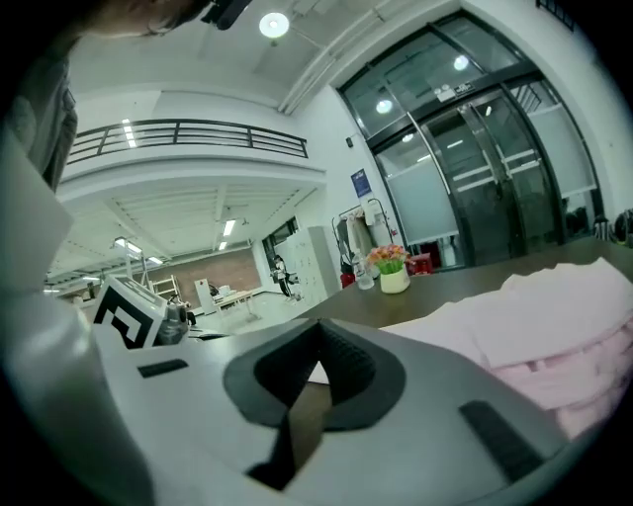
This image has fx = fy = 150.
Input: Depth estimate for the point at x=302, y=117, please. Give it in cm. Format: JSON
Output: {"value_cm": 304.7}
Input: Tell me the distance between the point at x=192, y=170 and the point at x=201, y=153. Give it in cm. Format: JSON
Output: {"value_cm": 24.9}
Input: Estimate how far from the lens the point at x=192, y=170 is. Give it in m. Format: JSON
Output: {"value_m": 1.425}
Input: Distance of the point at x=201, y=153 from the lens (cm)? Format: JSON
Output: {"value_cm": 143.5}
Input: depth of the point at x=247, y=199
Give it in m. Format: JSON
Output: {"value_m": 3.207}
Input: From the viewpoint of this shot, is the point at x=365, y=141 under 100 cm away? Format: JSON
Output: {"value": false}
